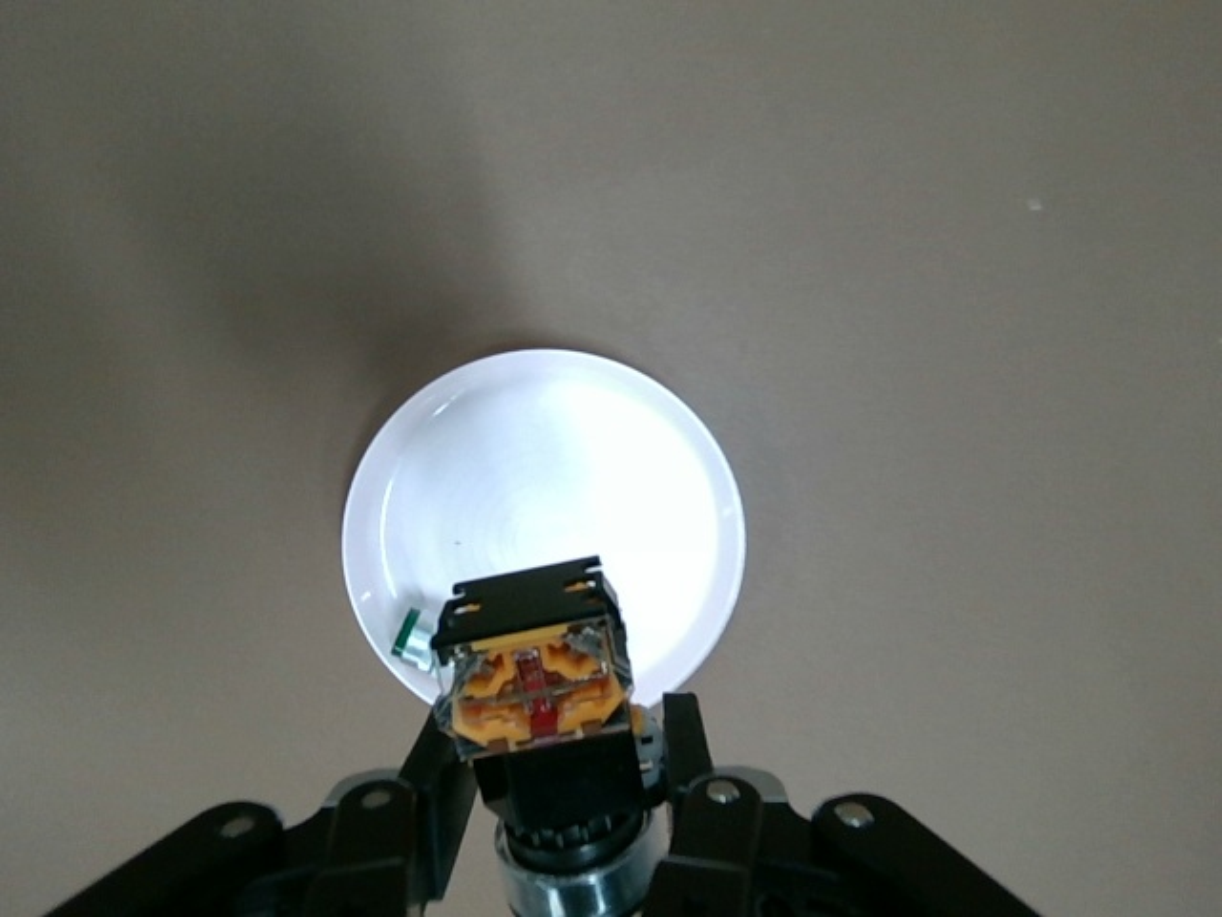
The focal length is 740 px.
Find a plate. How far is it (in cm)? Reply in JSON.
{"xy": [552, 480], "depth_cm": 35.0}
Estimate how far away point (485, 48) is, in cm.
31.7
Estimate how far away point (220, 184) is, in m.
0.316
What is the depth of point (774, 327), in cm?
35.0
